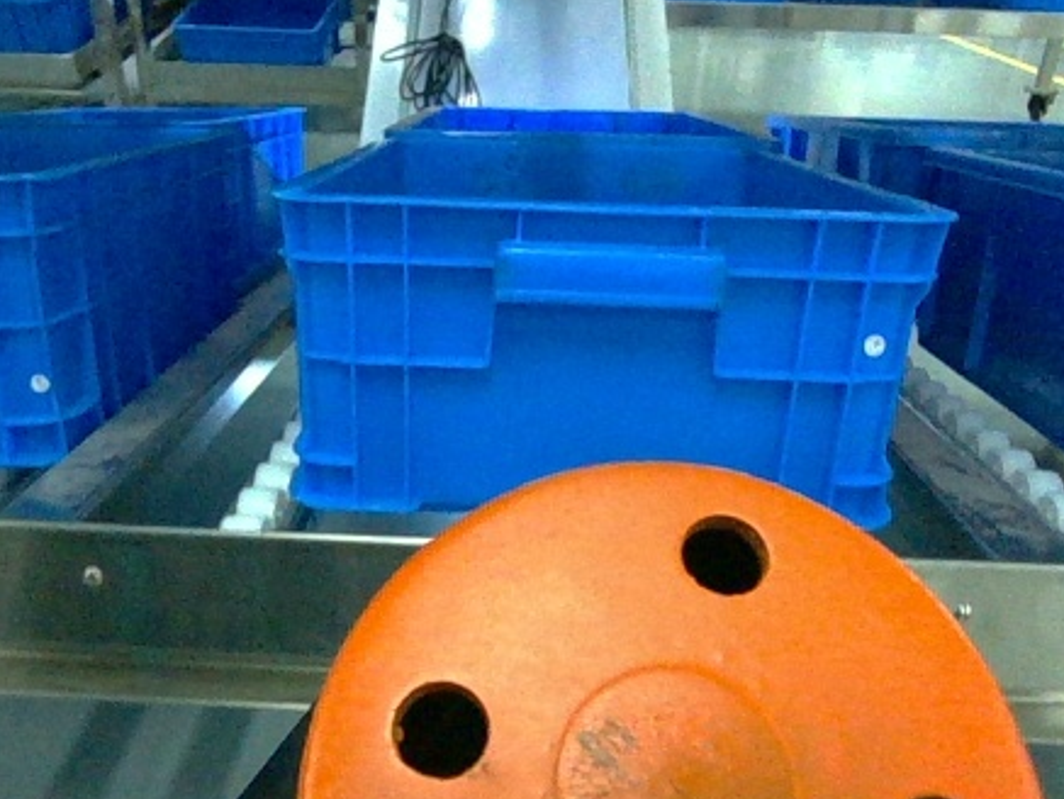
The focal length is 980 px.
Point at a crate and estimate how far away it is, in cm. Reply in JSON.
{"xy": [585, 325], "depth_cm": 46.1}
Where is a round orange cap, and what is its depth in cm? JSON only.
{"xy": [670, 773], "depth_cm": 7.1}
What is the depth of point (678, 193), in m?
0.839
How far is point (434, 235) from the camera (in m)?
0.444
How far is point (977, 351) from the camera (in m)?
0.760
